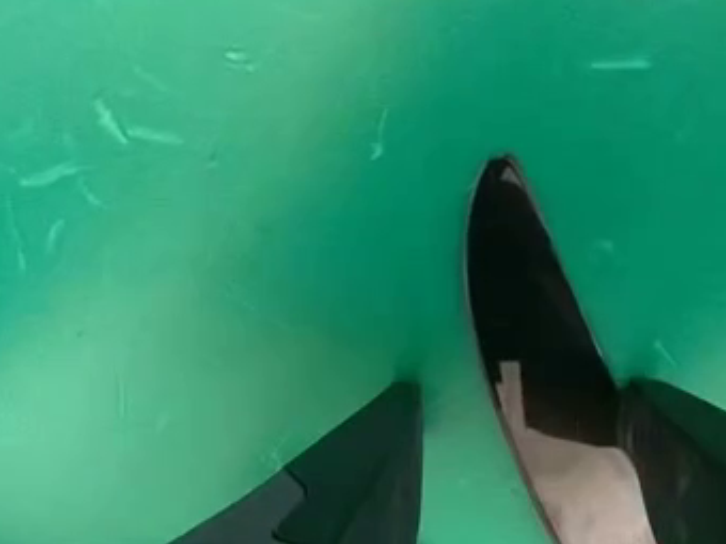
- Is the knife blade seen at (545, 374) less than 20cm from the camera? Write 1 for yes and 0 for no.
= 1
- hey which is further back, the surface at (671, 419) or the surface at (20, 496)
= surface at (20, 496)
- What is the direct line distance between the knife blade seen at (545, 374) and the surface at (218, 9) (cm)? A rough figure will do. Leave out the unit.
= 7
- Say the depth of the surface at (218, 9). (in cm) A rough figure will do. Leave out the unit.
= 9
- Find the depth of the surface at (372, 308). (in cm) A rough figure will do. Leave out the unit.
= 10
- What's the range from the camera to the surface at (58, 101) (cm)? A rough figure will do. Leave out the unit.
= 10
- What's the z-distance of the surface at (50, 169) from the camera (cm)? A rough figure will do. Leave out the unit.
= 10
